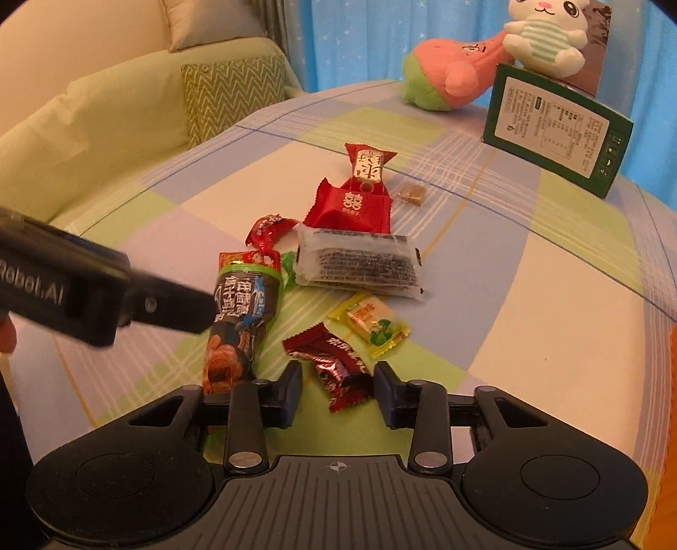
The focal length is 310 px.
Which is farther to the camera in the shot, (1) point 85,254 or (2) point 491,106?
(2) point 491,106

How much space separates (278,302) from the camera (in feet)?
0.66

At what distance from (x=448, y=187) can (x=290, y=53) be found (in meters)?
1.30

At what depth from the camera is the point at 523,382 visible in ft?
0.54

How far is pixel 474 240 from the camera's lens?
246 millimetres

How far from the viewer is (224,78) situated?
901 millimetres

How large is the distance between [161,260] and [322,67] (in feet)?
4.17

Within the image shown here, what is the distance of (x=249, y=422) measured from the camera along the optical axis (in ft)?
0.24

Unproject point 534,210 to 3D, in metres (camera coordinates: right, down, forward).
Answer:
(0.205, -0.085, 0.278)

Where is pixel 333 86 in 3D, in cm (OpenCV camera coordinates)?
(-1.5, -86.2, 113.0)

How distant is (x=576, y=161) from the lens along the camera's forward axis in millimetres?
310

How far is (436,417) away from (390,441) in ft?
0.28

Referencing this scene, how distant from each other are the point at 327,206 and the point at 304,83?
1.33 metres

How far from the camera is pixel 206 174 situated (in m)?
0.32

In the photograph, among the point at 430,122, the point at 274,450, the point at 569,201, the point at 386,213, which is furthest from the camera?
the point at 430,122

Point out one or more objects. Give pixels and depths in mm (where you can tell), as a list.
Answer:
- yellow candy (370,323): 181 mm
- clear packet (360,262)
- dark red candy (338,368): 160 mm

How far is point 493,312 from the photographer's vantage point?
0.20 metres

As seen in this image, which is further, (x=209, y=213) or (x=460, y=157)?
(x=460, y=157)
